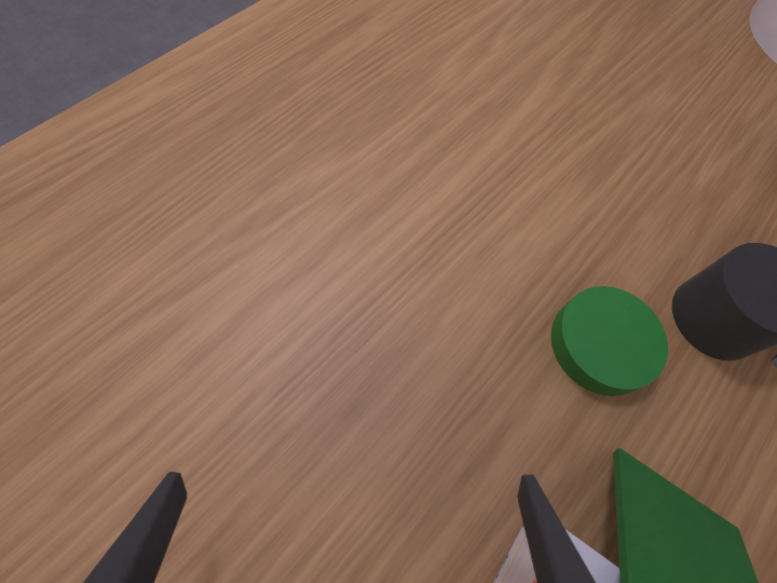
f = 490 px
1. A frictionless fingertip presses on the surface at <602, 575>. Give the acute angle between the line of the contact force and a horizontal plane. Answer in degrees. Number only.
90
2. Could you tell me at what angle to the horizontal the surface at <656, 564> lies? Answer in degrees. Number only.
40
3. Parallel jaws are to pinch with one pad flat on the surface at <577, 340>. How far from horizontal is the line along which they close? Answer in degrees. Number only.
90
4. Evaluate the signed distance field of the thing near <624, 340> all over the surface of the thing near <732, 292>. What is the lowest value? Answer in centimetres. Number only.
1.5
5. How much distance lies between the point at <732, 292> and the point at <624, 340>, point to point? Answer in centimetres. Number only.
4.1
